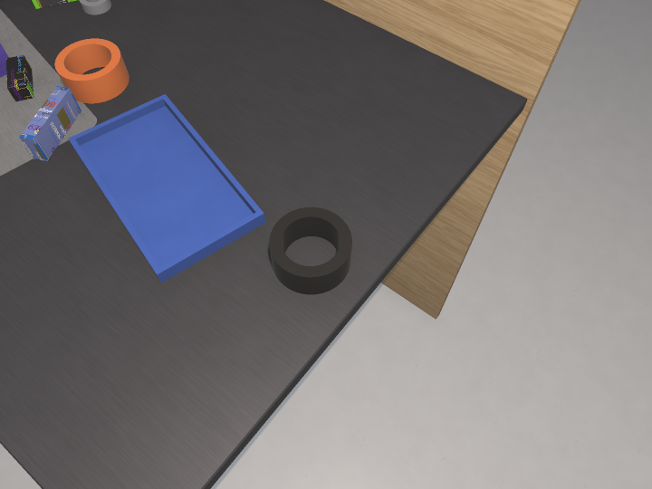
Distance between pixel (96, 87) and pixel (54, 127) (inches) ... 3.8
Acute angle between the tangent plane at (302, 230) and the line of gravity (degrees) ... 0
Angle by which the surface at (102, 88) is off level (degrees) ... 90
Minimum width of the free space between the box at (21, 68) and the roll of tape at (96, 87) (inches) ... 2.1
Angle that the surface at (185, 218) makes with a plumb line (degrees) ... 90
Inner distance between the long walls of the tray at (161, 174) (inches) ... 5.9
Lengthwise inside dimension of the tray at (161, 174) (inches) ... 11.0
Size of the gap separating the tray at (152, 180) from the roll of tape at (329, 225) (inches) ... 1.4
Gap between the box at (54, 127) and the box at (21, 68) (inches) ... 2.8
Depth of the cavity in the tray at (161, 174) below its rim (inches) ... 0.6
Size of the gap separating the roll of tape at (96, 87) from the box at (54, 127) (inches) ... 0.8
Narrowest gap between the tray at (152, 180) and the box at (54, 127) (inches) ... 1.0
